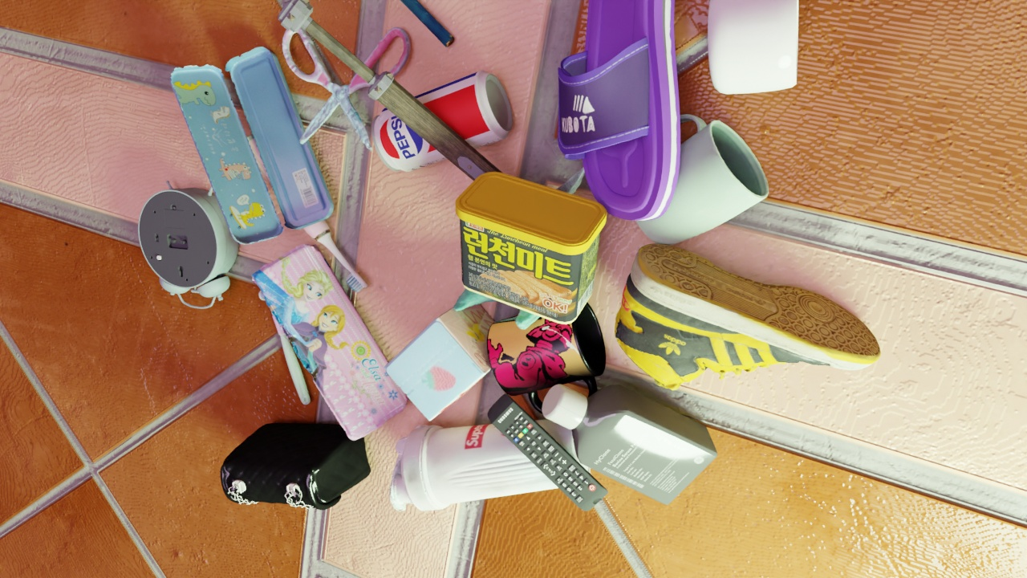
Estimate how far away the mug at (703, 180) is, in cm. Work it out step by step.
Edge pixels: (719, 120), (668, 244)
Actual size across the line of sight: about 12.4 cm
Size in pixels = sqrt((719 - 668)^2 + (244 - 120)^2) = 134 px
Focal length: about 740 px
Distance from the camera = focal length * actual size / size in pixels = 740 * 12.4 / 134 = 68.5 cm
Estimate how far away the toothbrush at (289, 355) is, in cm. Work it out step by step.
Edge pixels: (275, 318), (304, 404)
Actual size across the line of sight: about 11.4 cm
Size in pixels = sqrt((304 - 275)^2 + (404 - 318)^2) = 91 px
Distance from the camera = focal length * actual size / size in pixels = 740 * 11.4 / 91 = 92.7 cm
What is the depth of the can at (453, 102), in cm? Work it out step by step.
Edge pixels: (373, 145), (508, 100)
Actual size across the line of sight: about 14.6 cm
Size in pixels = sqrt((508 - 373)^2 + (145 - 100)^2) = 142 px
Distance from the camera = focal length * actual size / size in pixels = 740 * 14.6 / 142 = 76.1 cm
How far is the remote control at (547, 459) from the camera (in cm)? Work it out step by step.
Edge pixels: (494, 403), (598, 502)
Actual size across the line of sight: about 14.7 cm
Size in pixels = sqrt((598 - 494)^2 + (502 - 403)^2) = 144 px
Distance from the camera = focal length * actual size / size in pixels = 740 * 14.7 / 144 = 75.5 cm
